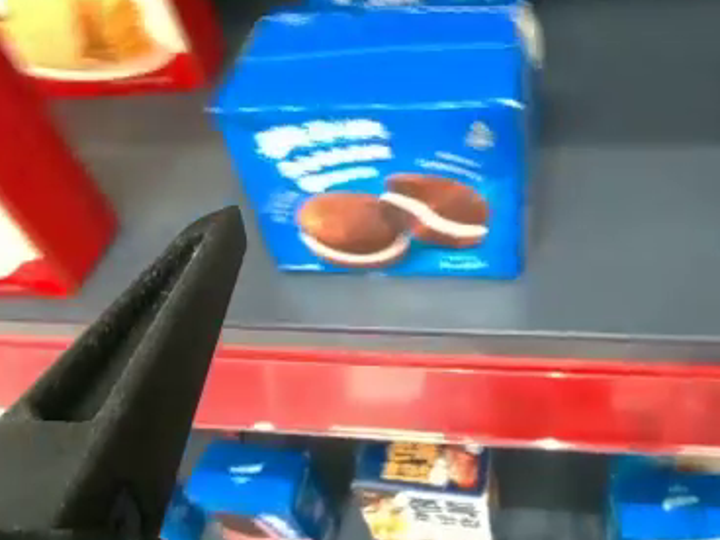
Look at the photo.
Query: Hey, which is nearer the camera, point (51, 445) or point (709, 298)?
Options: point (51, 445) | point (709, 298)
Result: point (51, 445)
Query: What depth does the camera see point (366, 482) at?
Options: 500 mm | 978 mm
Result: 500 mm
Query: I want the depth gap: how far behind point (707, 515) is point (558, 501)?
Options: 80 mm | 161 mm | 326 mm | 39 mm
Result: 161 mm
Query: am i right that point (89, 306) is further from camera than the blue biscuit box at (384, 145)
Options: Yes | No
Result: Yes
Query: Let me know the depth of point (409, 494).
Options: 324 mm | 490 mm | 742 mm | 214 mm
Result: 490 mm
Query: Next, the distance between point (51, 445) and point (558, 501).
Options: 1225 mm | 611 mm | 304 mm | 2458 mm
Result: 611 mm
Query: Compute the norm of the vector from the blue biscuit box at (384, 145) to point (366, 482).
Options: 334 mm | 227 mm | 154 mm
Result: 334 mm
